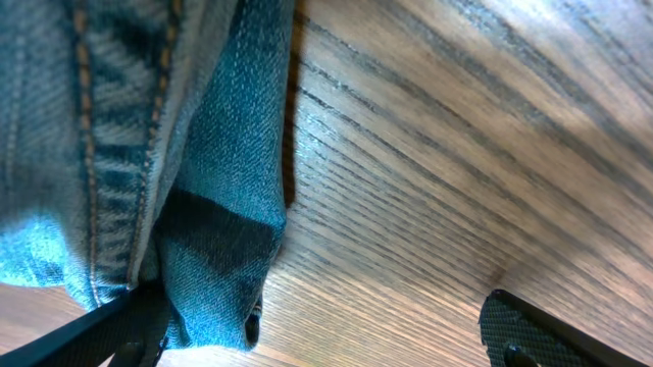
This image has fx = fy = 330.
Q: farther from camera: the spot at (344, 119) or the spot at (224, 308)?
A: The spot at (224, 308)
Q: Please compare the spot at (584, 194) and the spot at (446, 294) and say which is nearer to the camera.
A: The spot at (584, 194)
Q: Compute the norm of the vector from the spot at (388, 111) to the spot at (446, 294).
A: Roughly 6.5 centimeters
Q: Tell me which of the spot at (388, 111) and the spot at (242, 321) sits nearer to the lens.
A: The spot at (388, 111)
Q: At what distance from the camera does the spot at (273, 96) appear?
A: Roughly 6.1 centimeters
